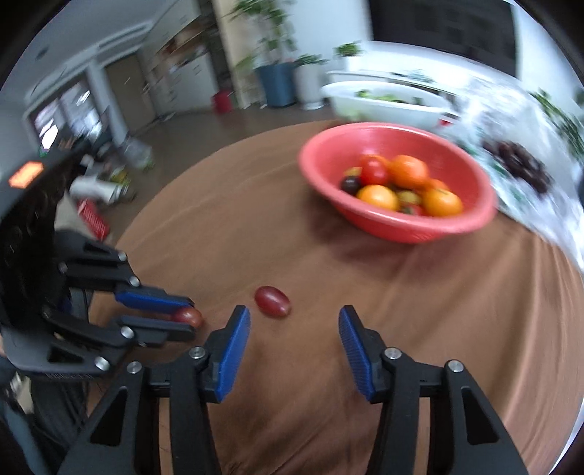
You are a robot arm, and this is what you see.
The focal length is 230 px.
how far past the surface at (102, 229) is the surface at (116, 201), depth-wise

31.8 cm.

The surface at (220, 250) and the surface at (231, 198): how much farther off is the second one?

5.4 cm.

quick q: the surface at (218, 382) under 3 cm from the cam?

No.

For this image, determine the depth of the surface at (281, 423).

11.2 cm.

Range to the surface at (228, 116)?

227.4 cm.

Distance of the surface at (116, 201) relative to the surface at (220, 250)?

192.8 cm.

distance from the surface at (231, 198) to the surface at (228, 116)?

266.2 cm.

